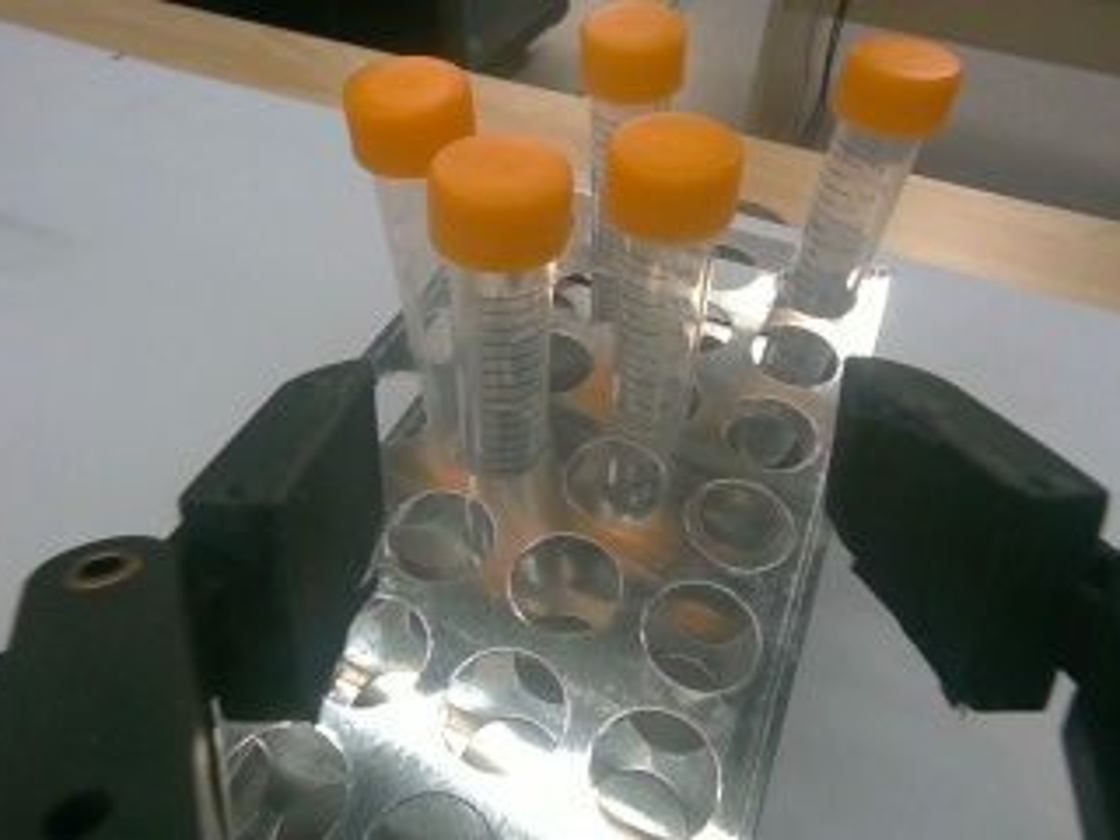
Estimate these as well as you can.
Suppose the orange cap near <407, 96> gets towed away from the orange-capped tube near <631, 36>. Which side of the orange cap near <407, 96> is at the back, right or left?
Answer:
right
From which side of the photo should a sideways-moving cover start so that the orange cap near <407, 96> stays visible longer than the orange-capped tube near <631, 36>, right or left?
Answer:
right
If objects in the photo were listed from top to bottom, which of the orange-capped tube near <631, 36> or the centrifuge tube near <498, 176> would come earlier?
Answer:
the orange-capped tube
